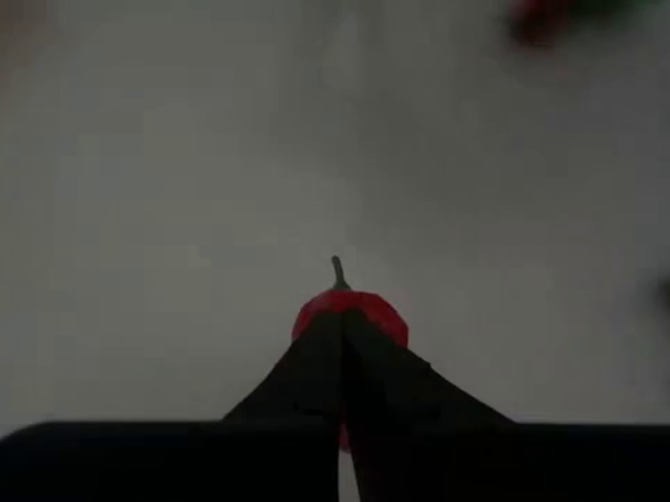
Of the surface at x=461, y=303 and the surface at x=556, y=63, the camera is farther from the surface at x=556, y=63.
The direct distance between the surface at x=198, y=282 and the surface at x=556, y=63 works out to two hundred seventeen millimetres.
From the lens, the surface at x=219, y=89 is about two hundred eighteen millimetres away.
